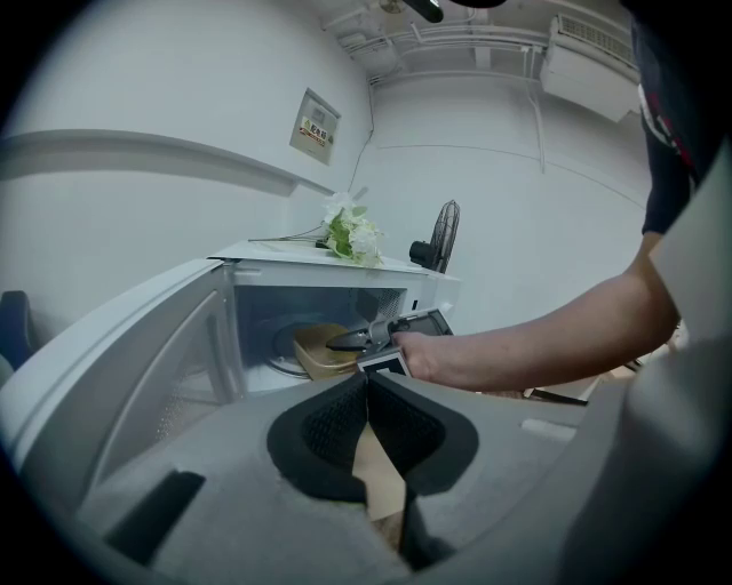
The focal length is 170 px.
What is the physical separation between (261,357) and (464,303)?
159.5 centimetres

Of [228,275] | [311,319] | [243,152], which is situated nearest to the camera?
[228,275]

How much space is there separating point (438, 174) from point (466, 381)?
1.737 meters

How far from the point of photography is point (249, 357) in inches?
11.58

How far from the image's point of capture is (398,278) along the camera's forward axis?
0.986 feet

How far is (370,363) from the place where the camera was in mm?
162

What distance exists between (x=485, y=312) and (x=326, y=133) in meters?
2.097

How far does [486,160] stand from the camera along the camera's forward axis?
1.116 m

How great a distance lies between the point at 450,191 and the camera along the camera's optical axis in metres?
1.328

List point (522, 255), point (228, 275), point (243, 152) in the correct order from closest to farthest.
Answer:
point (228, 275) < point (243, 152) < point (522, 255)

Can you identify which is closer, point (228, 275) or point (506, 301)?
point (228, 275)

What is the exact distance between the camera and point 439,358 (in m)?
0.168

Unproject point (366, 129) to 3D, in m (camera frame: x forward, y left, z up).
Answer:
(1.481, -0.003, 1.729)

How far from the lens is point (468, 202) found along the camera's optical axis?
1.280 meters

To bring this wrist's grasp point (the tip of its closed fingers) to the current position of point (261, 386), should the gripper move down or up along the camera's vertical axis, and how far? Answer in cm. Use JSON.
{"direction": "down", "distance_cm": 11.0}

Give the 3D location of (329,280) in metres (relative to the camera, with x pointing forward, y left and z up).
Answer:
(0.235, 0.050, 0.012)

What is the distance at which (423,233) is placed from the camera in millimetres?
1509

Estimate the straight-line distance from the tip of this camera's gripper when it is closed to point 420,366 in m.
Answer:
0.086

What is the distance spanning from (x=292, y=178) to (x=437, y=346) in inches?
58.70

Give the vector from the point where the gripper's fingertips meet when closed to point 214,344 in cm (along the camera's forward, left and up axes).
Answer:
(2.1, 15.4, 0.0)

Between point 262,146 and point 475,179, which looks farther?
point 475,179

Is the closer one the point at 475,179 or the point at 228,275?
the point at 228,275

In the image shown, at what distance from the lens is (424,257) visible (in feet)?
3.833

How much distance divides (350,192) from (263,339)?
1715mm

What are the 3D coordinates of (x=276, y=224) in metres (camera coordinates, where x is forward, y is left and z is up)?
(1.219, 0.704, 0.504)

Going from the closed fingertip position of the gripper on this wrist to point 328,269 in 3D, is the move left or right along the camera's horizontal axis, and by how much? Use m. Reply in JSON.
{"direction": "left", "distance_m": 0.058}

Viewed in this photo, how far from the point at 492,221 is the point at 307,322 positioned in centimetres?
158.6
